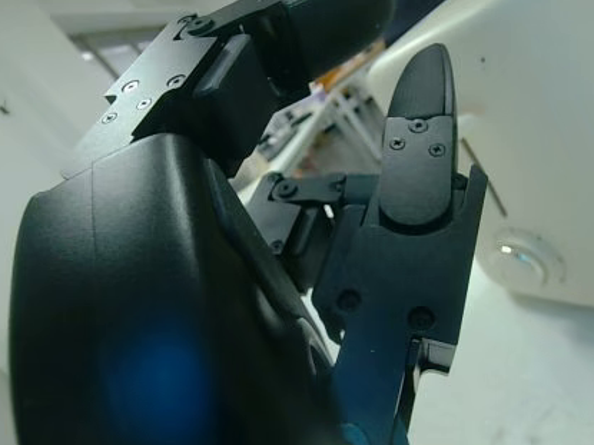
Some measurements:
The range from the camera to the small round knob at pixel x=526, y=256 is 19.6 centimeters.
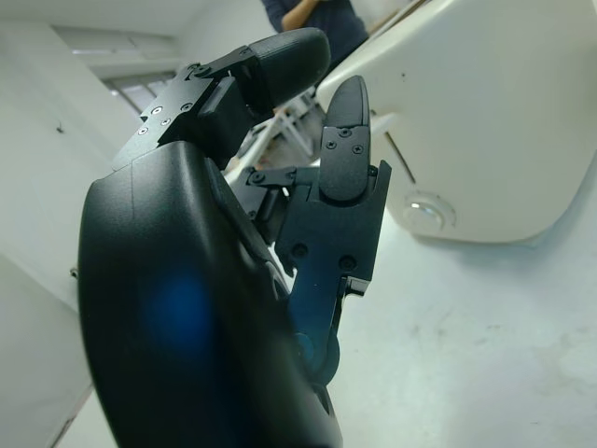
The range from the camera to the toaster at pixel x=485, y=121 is 15.0 centimeters.
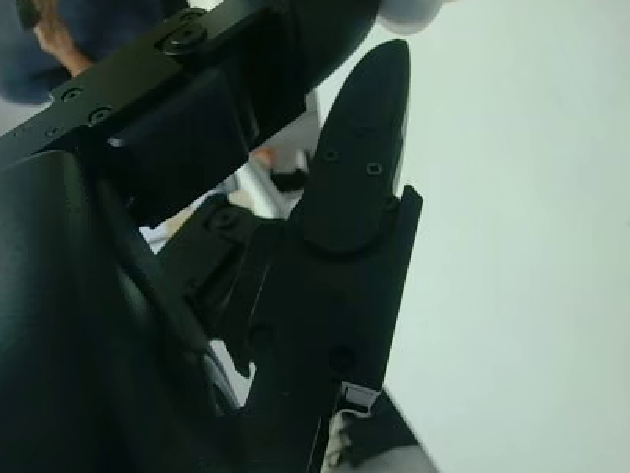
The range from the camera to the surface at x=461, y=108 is 31.9 centimeters.
